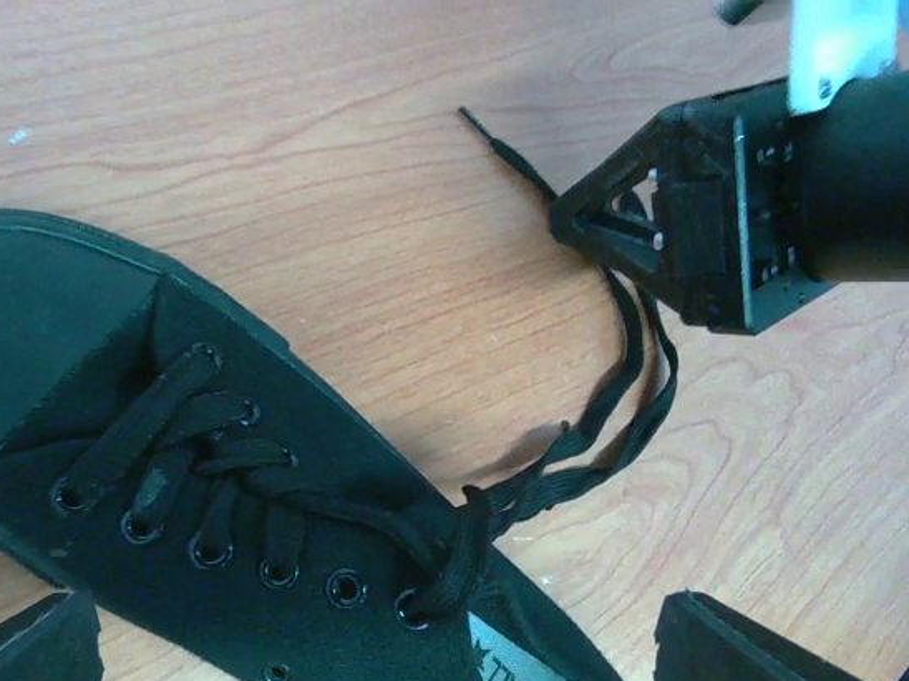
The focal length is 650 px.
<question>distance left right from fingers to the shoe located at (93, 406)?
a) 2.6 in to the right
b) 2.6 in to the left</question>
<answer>b</answer>
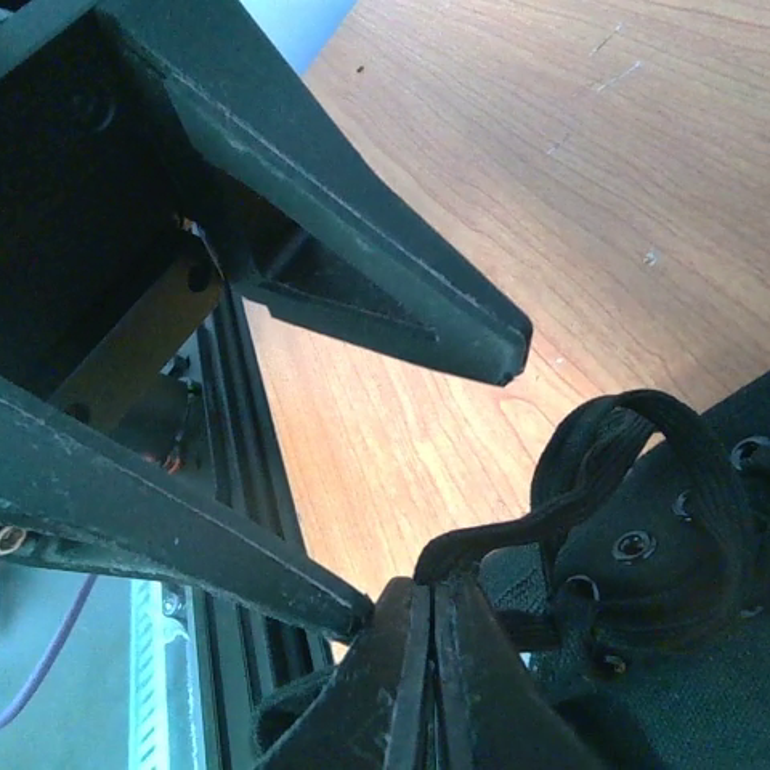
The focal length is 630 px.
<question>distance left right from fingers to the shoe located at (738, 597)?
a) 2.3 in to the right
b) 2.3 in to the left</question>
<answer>a</answer>
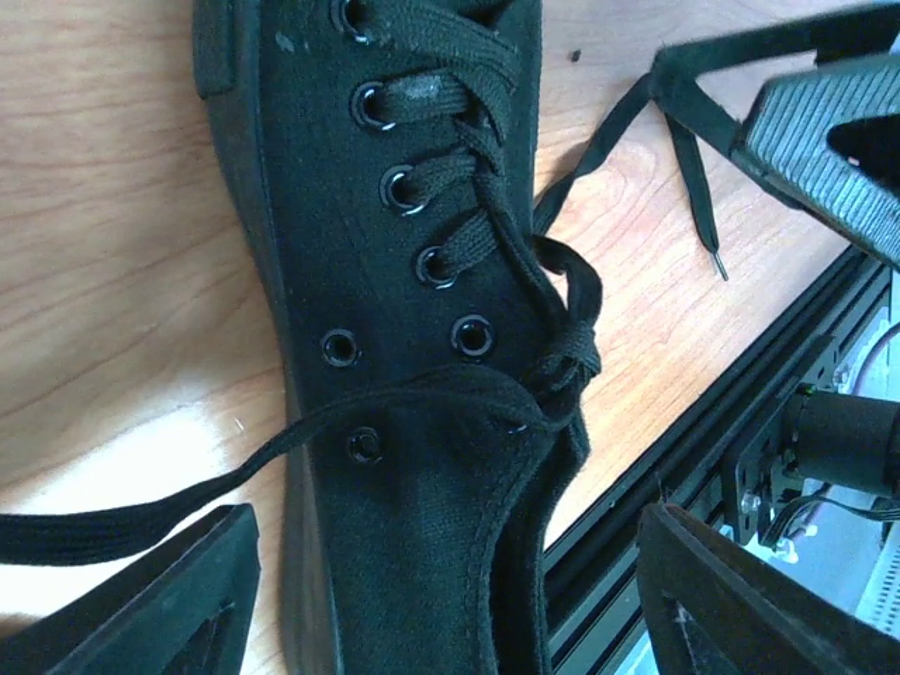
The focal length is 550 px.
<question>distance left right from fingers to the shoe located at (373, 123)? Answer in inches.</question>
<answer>0.6 in to the left</answer>
